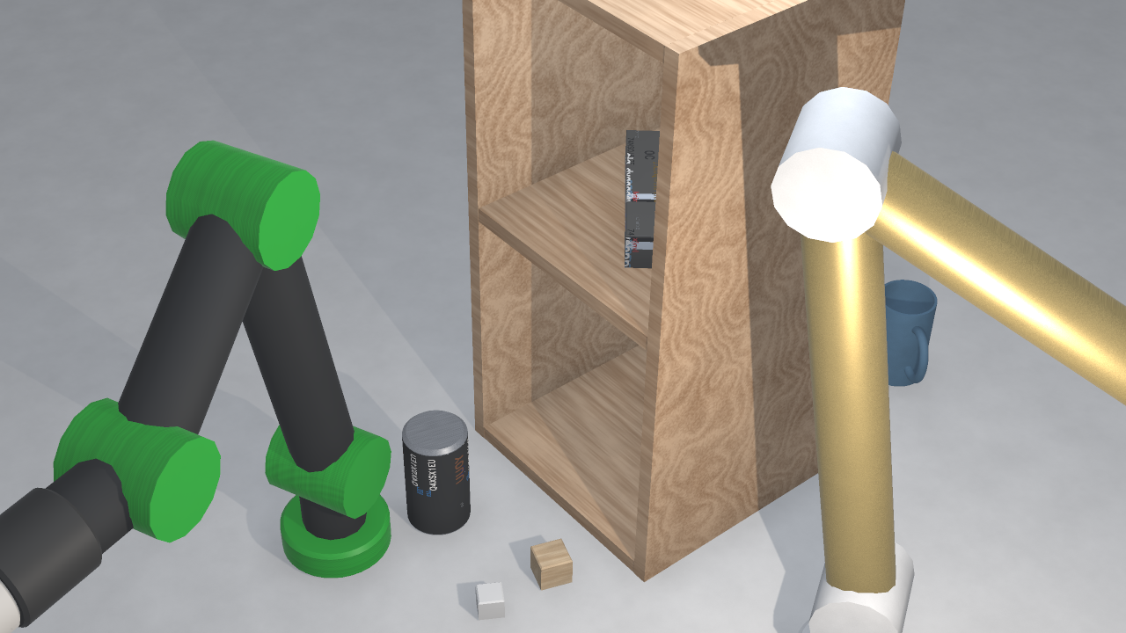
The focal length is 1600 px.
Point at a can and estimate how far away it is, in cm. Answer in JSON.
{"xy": [436, 472], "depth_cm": 159.7}
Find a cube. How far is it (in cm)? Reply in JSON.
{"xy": [551, 564], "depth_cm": 158.6}
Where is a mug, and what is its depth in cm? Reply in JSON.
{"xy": [908, 330], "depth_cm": 179.6}
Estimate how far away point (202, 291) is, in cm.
124.8
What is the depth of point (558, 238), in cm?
154.1
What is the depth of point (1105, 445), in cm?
177.7
